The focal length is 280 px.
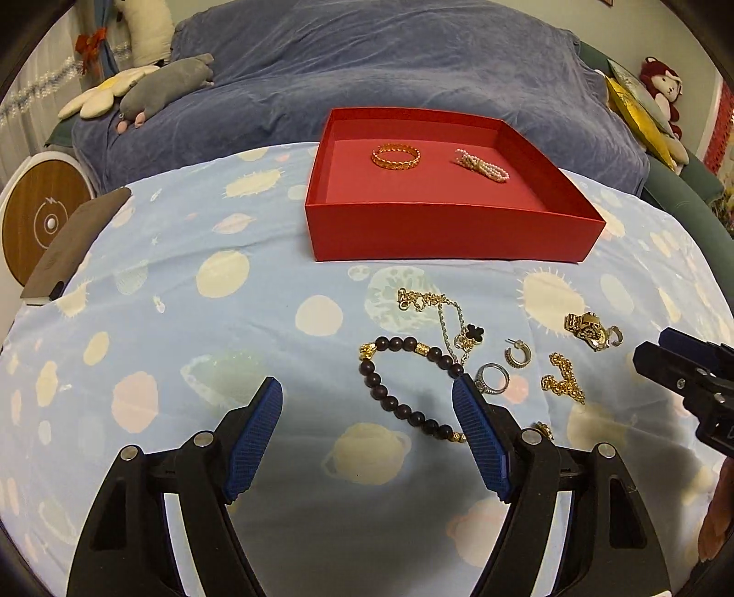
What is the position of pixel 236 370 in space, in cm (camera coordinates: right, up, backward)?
(-7.7, -3.6, -15.2)

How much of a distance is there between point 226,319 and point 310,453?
0.335 feet

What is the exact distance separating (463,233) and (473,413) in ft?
0.429

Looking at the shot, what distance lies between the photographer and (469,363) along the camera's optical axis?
0.521 feet

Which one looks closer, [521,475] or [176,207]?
[521,475]

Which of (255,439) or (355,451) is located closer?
(255,439)

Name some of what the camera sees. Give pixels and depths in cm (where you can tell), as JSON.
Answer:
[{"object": "gold watch", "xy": [592, 329], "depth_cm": 15.8}, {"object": "gold chain", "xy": [563, 378]}, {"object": "gold bracelet", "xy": [395, 157]}, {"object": "blue-draped sofa", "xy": [390, 60]}, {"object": "red box", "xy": [440, 229], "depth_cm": 18.1}, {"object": "pearl bracelet", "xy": [482, 166]}]

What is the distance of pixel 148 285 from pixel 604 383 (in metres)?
0.363

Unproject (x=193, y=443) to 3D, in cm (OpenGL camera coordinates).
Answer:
(-5.2, -4.0, -6.5)

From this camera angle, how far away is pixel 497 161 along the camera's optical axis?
31.4 centimetres

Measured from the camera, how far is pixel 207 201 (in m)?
0.252

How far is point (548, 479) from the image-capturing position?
0.053 metres

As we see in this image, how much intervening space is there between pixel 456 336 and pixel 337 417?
0.279 feet

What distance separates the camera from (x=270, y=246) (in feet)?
0.690

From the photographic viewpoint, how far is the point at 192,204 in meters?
0.252

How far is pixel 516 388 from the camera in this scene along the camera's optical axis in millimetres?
148

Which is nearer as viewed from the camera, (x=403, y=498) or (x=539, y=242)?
(x=403, y=498)

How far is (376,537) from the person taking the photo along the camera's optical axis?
4.04 inches
